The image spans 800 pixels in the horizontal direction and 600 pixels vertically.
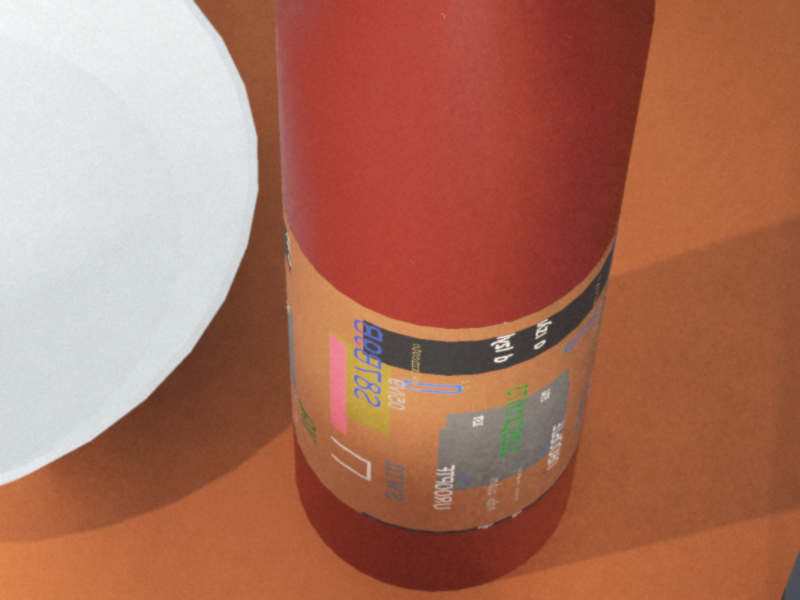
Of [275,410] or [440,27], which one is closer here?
[440,27]

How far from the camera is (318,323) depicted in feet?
1.96

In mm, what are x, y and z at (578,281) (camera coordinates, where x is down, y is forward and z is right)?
(-5, 574, 45)

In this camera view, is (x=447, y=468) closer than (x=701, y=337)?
Yes

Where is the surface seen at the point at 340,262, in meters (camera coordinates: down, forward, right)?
(-0.009, 0.561, -0.015)

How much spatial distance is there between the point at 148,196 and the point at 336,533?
0.481ft

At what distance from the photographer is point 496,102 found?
0.50 m

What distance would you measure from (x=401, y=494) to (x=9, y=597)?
134 mm

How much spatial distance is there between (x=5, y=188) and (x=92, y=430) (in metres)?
0.13

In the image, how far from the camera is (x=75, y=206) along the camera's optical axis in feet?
2.52

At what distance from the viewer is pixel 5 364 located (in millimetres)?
734

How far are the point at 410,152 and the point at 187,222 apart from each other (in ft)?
0.86

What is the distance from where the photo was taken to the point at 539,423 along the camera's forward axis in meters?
0.63

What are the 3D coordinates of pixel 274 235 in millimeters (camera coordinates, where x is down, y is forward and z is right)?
(-22, 768, -42)

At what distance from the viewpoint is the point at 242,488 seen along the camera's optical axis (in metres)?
0.72

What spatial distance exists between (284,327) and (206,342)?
0.03 metres

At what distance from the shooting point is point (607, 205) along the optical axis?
55.7cm

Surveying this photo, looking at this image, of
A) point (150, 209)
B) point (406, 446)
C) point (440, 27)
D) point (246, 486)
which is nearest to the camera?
point (440, 27)

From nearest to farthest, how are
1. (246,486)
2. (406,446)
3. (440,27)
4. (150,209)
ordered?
(440,27) < (406,446) < (246,486) < (150,209)

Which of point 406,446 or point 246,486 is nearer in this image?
point 406,446

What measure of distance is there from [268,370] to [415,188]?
0.23m

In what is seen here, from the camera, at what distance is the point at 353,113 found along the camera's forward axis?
506mm

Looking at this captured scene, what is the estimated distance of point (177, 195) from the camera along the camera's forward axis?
0.77 m
